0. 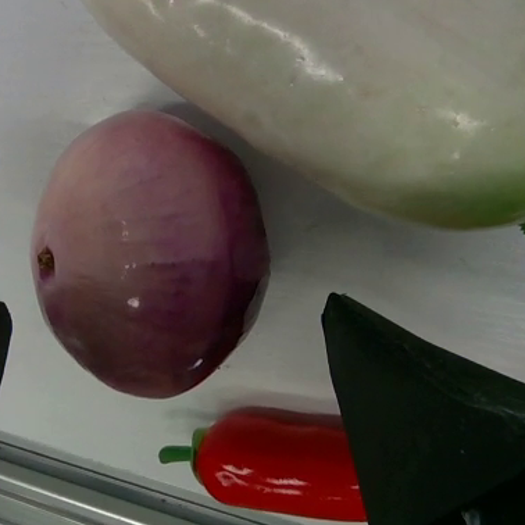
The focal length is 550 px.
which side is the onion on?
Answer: Left
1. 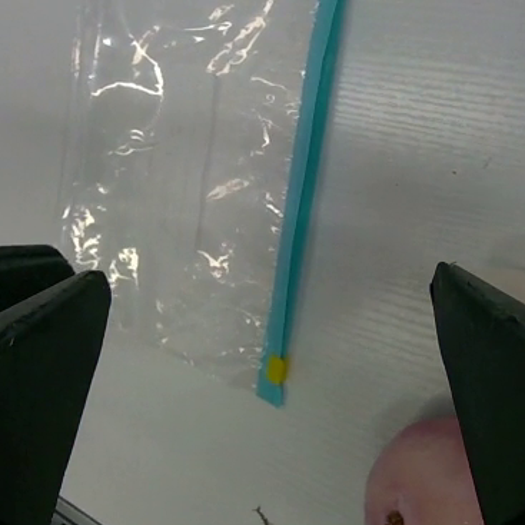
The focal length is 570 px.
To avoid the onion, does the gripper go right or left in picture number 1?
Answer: Left
